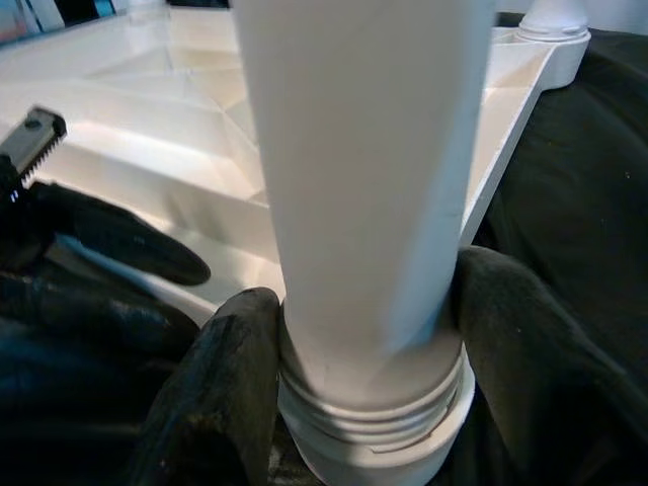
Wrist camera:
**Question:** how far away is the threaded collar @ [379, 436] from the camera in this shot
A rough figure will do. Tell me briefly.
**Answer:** Roughly 0.09 m from the viewpoint.

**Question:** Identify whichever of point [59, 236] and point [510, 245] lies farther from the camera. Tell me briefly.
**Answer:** Point [510, 245] lies farther out.

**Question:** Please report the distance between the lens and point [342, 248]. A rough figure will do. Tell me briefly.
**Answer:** Maybe 0.07 m.

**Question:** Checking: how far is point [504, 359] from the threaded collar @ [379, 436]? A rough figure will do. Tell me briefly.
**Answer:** They're about 0.03 m apart.

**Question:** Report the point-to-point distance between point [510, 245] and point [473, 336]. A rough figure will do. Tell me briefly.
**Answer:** 0.14 m

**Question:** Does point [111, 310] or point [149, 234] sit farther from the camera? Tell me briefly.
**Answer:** My answer is point [149, 234].

